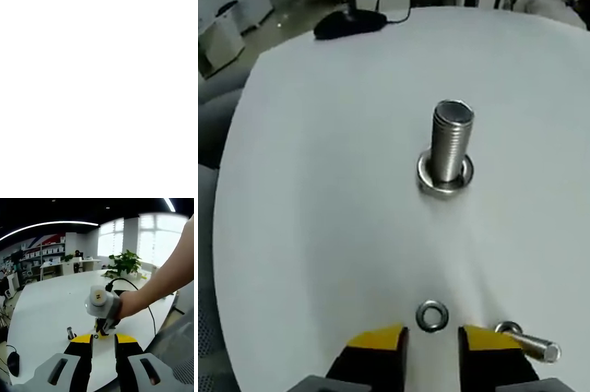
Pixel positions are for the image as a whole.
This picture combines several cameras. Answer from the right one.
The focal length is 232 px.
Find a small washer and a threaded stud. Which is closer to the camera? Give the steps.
Small washer: at (432, 316), depth ≈ 12.8 cm
Threaded stud: at (449, 139), depth ≈ 10.4 cm
Compare the depths: 10.4 < 12.8
Answer: threaded stud
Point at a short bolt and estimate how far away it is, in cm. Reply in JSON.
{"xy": [530, 345], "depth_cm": 8.2}
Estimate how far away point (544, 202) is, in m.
0.15
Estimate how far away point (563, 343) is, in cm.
12.1
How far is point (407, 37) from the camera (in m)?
0.23
